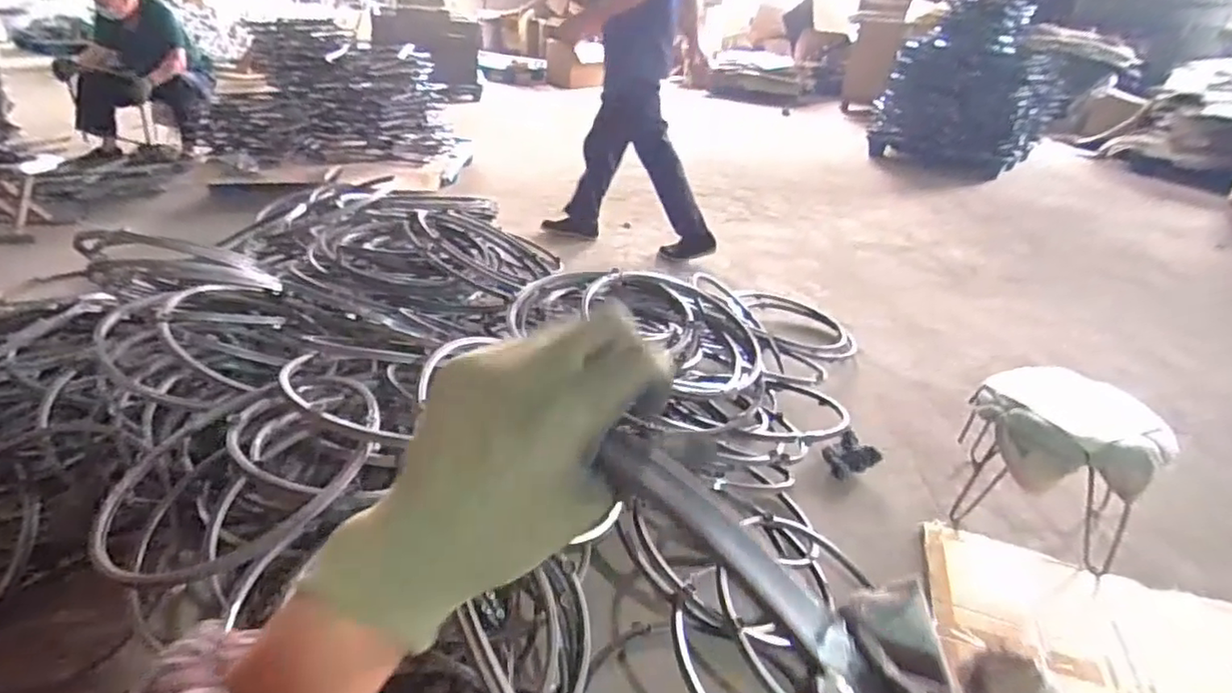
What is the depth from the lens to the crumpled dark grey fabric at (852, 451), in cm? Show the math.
Opposite edges: (832, 475), (874, 447)
True size parallel to the image plane ≈ 12.6 cm
Size in the image = sqrt((874 - 832)^2 + (475 - 447)^2) = 50 px
Focal length ≈ 640 px
Depth = focal length * true size / size in the image = 640 * 12.6 / 50 = 161.3 cm
